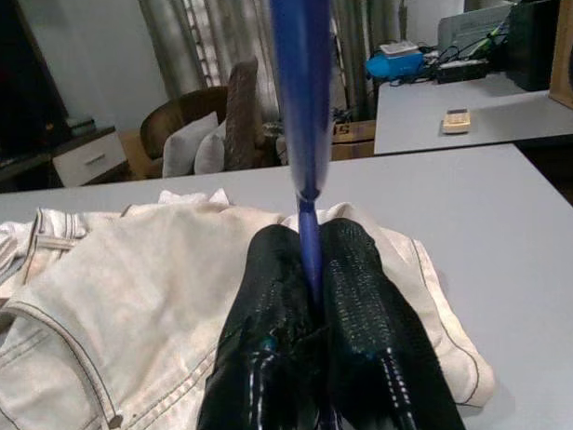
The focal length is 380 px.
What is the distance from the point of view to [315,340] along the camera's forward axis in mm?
66

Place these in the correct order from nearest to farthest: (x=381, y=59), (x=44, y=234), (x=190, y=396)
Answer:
(x=190, y=396) → (x=44, y=234) → (x=381, y=59)

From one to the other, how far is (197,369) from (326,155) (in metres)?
0.21

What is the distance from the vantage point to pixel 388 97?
103.1 cm

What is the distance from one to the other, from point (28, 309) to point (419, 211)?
15.18 inches

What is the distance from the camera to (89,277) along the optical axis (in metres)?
0.26

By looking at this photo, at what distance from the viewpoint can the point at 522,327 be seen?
0.886ft

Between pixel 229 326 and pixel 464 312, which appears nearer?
pixel 229 326

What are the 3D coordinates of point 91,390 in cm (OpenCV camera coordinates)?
(-11.7, 10.6, 22.7)

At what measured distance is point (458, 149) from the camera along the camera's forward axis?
611 millimetres

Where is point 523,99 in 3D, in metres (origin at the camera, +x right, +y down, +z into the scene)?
(0.503, -0.246, 0.799)

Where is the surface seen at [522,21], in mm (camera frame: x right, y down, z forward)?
(537, -439, 857)

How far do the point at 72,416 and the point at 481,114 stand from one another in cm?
81.9

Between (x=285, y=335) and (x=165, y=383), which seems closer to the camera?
(x=285, y=335)

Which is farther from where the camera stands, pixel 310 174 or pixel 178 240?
pixel 178 240

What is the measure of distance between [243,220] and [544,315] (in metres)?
0.23

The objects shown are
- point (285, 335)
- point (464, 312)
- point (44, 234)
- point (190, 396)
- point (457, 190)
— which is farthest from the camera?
point (457, 190)

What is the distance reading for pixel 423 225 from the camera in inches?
16.32

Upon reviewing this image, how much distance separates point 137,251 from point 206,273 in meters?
0.05

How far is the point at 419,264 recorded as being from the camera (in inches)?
11.97

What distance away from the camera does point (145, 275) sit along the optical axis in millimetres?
267

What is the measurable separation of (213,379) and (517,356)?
25.9 centimetres

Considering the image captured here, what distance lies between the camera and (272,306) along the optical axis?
0.06 metres
